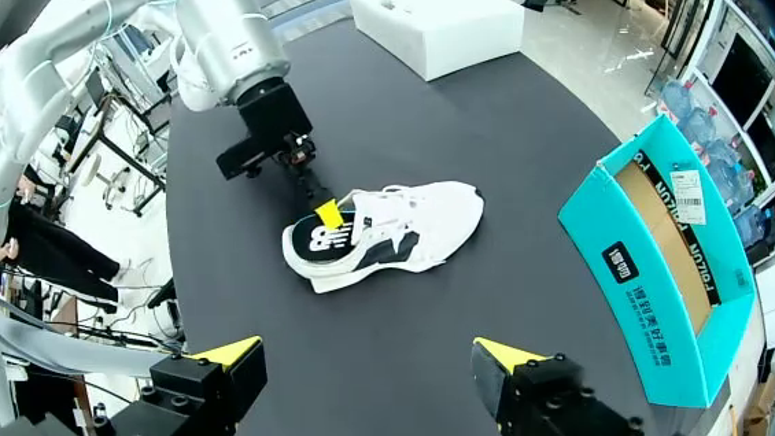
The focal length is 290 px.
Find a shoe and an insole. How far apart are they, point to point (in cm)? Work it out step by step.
Shoe: at (408, 229), depth ≈ 37.1 cm
Insole: at (316, 243), depth ≈ 37.0 cm
Offset in the image plane ≈ 12.1 cm
Depth offset = 37.1 - 37.0 = 0.1 cm
Distance = √(offset in the image plane² + depth offset²) = √(12.1² + 0.1²) = 12.1 cm
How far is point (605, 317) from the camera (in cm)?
33.0
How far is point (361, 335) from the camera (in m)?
0.40
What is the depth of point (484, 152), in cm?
47.1
